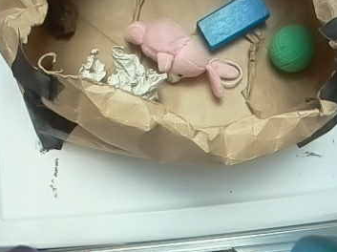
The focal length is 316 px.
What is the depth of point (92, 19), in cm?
31.2
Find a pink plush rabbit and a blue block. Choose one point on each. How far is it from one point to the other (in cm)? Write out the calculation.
Pink plush rabbit: pixel (172, 49), depth ≈ 29.3 cm
Blue block: pixel (233, 19), depth ≈ 29.4 cm
Offset across the image ≈ 6.5 cm
Depth offset = 29.4 - 29.3 = 0.1 cm
Straight-line distance = √(offset across the image² + depth offset²) = √(6.5² + 0.1²) = 6.5 cm
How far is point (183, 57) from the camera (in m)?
0.294
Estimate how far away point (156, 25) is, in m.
0.298
